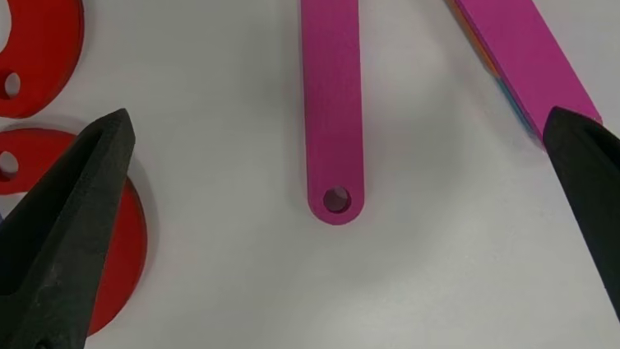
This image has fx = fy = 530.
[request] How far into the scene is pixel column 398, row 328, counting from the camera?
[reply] The estimated depth of pixel column 398, row 328 from the camera is 182 mm.
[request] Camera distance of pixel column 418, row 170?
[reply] The z-distance from the camera to pixel column 418, row 170 is 177 mm.
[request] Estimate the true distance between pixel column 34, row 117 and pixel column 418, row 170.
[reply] distance from pixel column 34, row 117 to pixel column 418, row 170 is roughly 127 mm
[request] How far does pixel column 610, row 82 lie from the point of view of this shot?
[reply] Pixel column 610, row 82 appears at a camera distance of 177 mm.
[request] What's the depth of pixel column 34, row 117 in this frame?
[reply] As far as I can tell, pixel column 34, row 117 is 169 mm from the camera.
